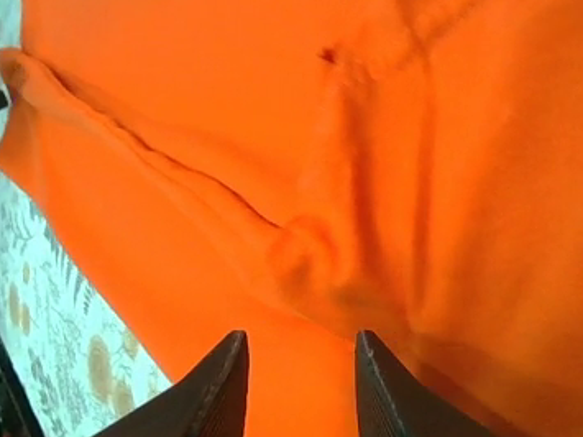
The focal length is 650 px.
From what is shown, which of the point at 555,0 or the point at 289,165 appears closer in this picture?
the point at 555,0

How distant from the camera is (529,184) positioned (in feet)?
0.435

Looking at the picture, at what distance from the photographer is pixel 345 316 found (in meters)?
0.169

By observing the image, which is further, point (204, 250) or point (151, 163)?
point (151, 163)

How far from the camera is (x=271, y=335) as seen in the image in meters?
0.211

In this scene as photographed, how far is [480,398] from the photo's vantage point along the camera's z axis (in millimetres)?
142

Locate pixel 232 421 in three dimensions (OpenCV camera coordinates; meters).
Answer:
(-0.010, 0.036, 0.113)

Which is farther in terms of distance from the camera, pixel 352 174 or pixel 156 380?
pixel 156 380

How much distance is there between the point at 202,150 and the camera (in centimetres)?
24.9

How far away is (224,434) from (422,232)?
7.4 centimetres

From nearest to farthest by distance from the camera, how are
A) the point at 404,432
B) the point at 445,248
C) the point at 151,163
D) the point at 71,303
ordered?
the point at 404,432, the point at 445,248, the point at 151,163, the point at 71,303

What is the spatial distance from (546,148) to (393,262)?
4.7 centimetres

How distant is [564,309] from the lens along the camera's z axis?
126mm

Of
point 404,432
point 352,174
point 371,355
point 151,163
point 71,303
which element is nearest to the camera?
point 404,432

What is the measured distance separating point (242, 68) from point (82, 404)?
26.9cm

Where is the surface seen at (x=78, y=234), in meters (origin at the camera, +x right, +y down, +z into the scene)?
(-0.125, 0.009, 0.381)

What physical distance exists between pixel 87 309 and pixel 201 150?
0.629 feet

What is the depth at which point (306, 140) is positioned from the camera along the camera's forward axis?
0.197 metres

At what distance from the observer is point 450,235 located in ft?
0.484

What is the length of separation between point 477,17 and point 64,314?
0.366 m

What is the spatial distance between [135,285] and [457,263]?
19.9 cm

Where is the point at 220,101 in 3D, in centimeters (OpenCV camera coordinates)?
(-2.6, -4.4, 24.6)

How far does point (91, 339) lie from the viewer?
39.2 centimetres
